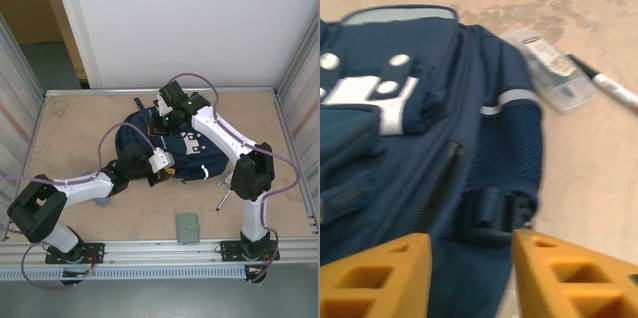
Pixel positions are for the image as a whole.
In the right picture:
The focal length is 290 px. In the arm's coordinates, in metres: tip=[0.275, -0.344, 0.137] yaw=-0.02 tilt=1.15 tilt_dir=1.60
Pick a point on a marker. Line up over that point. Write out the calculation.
Marker: pixel (634, 102)
Spot straight below the gripper: (495, 311)
Gap right in the image ≈ 0.141 m
Gap up in the image ≈ 0.169 m
Image right, in the arm's axes = (cos(yaw), sin(yaw)) = (cos(-0.02), sin(-0.02)) = (1.000, -0.020)
Image up, in the arm's axes = (-sin(yaw), cos(yaw)) = (0.020, 1.000)
Move = gap right × image right + gap up × image up = 0.141 × (1.000, -0.020) + 0.169 × (0.020, 1.000) = (0.144, 0.166) m
New position = tip + move = (0.275, -0.344) + (0.144, 0.166) = (0.419, -0.178) m
Distance to move = √(0.144² + 0.166²) = 0.220 m
Lined up before moving (within 0.02 m)? 0.220 ≥ 0.02, so no
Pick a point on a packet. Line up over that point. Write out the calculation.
Packet: pixel (552, 71)
Spot straight below the gripper: (495, 311)
Gap right in the image ≈ 0.070 m
Gap up in the image ≈ 0.210 m
Image right, in the arm's axes = (cos(yaw), sin(yaw)) = (cos(-0.02), sin(-0.02)) = (1.000, -0.020)
Image up, in the arm's axes = (-sin(yaw), cos(yaw)) = (0.020, 1.000)
Move = gap right × image right + gap up × image up = 0.070 × (1.000, -0.020) + 0.210 × (0.020, 1.000) = (0.074, 0.209) m
New position = tip + move = (0.275, -0.344) + (0.074, 0.209) = (0.349, -0.135) m
Distance to move = √(0.074² + 0.209²) = 0.222 m
Lined up before moving (within 0.02 m)? 0.222 ≥ 0.02, so no
